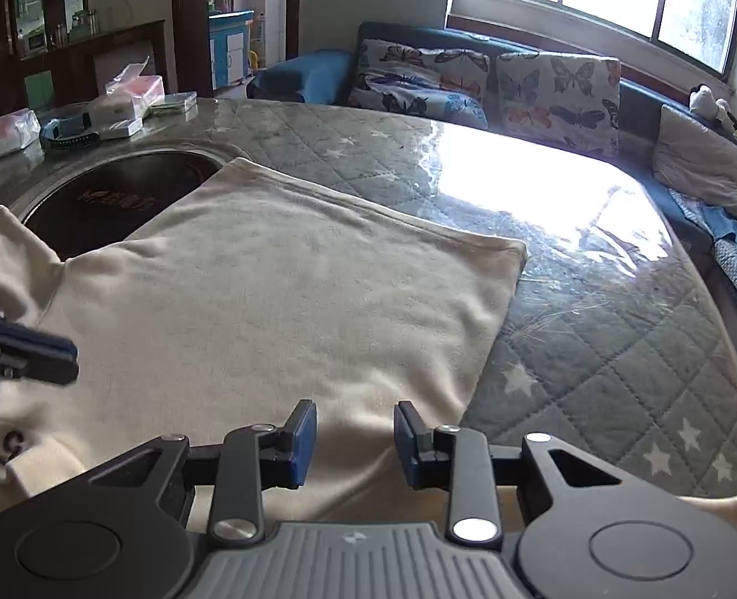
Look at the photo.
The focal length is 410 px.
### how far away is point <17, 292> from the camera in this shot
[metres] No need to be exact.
Point <17, 292> sits about 0.24 metres away.

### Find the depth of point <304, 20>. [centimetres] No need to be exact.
It's 181 centimetres away.

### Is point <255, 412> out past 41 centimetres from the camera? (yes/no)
No.

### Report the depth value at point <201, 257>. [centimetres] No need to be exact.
Close to 28 centimetres.

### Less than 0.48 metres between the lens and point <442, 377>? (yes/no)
Yes.

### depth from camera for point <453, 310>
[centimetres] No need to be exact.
Roughly 25 centimetres from the viewpoint.

